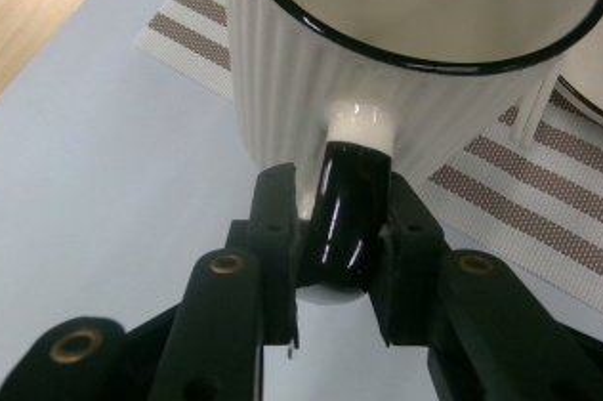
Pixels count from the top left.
Would turning the camera to the left make the mug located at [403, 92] drift toward the edge of the frame?
Answer: yes
To slide the mug to the nearest side edge of the photo, which way should it move, left or right?
Answer: right
